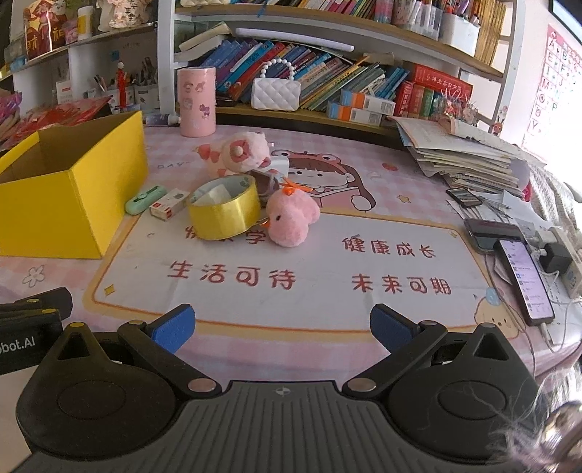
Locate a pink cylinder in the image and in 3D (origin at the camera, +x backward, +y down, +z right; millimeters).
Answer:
[196,103], at (-525, -306, -185)

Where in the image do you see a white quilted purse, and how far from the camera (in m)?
[275,93], 0.622 m

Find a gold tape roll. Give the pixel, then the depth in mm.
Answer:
(226, 213), 291 mm

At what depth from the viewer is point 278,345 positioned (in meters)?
0.228

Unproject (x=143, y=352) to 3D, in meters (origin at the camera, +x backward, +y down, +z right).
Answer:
(-0.067, 0.032, -0.040)

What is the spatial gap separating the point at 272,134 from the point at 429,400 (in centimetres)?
65.4

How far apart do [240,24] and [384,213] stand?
661 millimetres

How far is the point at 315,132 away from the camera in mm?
689

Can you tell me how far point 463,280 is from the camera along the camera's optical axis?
0.306m

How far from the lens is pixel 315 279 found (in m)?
0.291

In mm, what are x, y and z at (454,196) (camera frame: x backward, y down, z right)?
(-482, -96, 367)

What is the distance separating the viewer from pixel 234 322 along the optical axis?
0.241 m

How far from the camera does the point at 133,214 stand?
13.31 inches

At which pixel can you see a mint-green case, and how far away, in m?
[146, 199], 0.348 m

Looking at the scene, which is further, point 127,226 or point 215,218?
point 127,226

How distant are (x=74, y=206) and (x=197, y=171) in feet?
0.822

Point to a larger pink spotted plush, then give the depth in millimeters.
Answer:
(238, 153), 326 millimeters

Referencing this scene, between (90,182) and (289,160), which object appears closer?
(90,182)

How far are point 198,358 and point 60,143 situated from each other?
1.511 feet

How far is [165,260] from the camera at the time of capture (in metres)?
0.287

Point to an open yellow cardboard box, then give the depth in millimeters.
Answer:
(66, 197), 213 millimeters

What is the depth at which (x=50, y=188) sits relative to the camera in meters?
0.201

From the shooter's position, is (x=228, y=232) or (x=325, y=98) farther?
(x=325, y=98)
